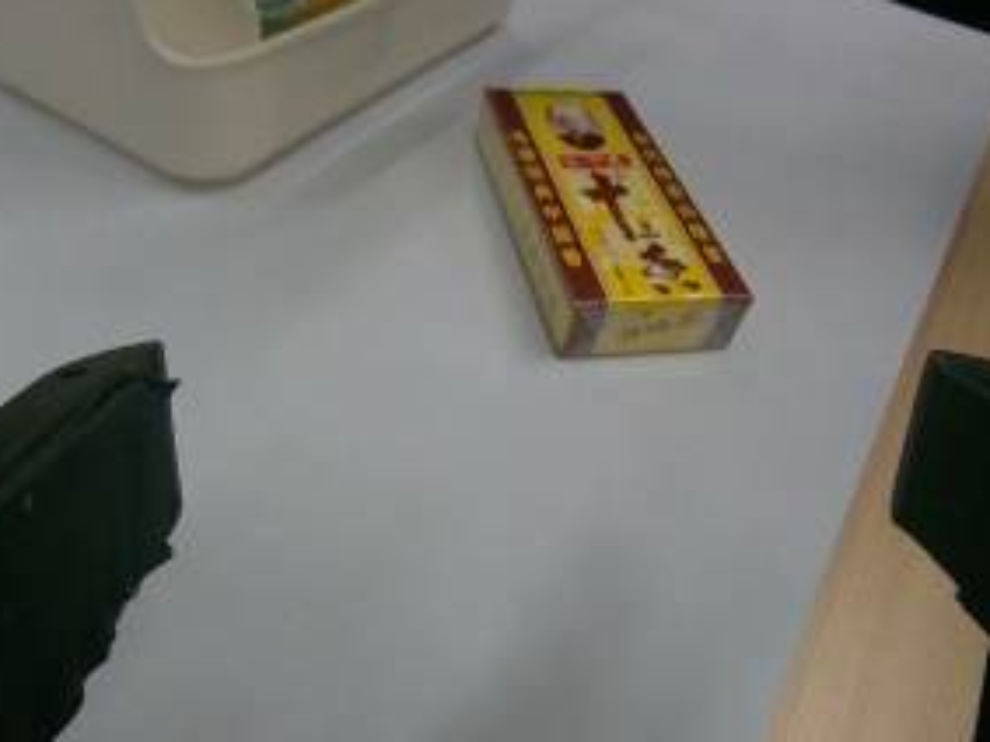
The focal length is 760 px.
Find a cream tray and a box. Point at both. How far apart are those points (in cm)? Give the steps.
Cream tray: at (106, 26), depth: about 22.0 cm
Box: at (631, 274), depth: about 22.5 cm
Offset in the image plane: about 17.0 cm
Depth offset = 22.5 - 22.0 = 0.5 cm
Straight-line distance = sqrt(offset in the image plane^2 + depth offset^2) = sqrt(17.0^2 + 0.5^2) = 17.0 cm
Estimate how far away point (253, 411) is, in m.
0.203
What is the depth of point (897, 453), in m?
0.239
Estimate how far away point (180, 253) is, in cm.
24.0
